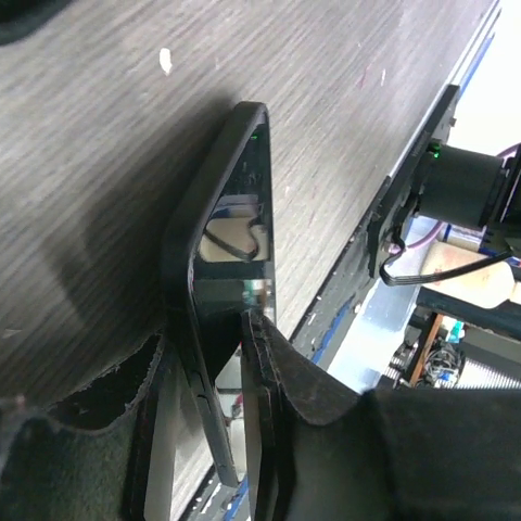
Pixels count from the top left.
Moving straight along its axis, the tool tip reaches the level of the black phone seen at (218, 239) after 9 mm.
